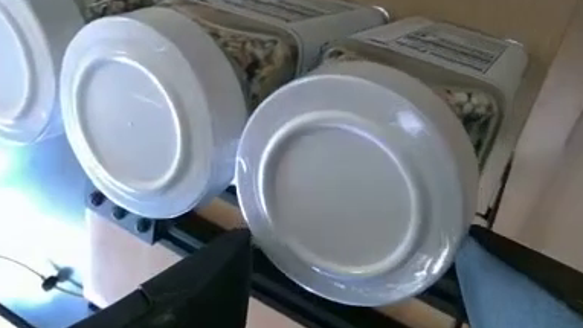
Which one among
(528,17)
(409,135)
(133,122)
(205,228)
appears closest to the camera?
(409,135)

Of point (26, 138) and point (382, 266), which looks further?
point (26, 138)

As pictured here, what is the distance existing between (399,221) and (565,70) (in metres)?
0.15

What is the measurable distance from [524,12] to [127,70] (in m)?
0.12

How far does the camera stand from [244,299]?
90mm

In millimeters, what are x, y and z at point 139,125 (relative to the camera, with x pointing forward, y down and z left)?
(105, -8, 32)

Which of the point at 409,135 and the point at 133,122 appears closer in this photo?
the point at 409,135

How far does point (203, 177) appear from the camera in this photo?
10.3 centimetres

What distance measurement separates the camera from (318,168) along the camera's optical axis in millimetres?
92

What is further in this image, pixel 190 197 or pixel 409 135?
pixel 190 197

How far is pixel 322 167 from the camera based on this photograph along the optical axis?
9.1 cm

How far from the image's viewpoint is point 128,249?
13.76 inches

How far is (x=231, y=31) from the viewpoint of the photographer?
114 mm

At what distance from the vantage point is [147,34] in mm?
97

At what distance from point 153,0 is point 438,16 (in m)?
0.10

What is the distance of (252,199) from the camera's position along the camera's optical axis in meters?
0.10

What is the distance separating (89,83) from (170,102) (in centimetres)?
2.3

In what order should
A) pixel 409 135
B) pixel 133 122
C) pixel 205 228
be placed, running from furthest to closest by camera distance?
pixel 205 228, pixel 133 122, pixel 409 135

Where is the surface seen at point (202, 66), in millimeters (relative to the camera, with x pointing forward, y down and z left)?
(98, -19, 17)

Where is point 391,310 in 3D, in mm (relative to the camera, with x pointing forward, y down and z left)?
(269, 80, -55)

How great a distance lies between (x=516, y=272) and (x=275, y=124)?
0.05 meters

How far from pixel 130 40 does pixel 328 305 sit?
215mm

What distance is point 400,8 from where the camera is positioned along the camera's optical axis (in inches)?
6.88
